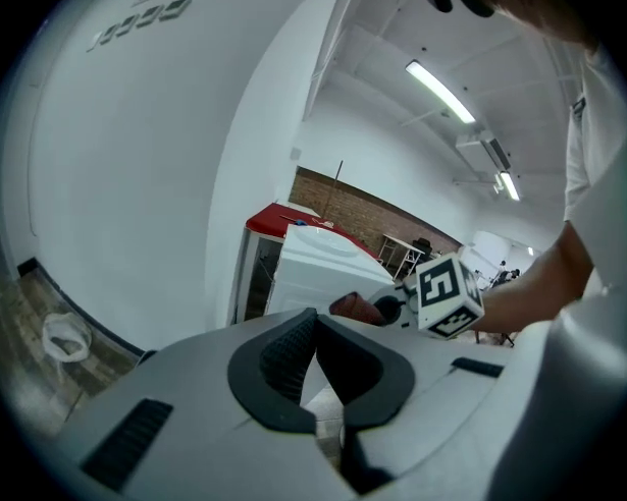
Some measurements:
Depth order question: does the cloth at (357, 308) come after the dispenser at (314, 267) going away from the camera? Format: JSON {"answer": false}
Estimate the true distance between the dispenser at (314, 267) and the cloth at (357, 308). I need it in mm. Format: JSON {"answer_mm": 104}
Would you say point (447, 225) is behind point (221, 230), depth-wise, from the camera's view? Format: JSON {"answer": true}
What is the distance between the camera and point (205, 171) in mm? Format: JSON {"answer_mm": 262}
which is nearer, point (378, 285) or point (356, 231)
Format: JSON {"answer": "point (378, 285)"}
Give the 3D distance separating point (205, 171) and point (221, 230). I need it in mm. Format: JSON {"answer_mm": 181}
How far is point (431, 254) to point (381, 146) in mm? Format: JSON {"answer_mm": 2589}
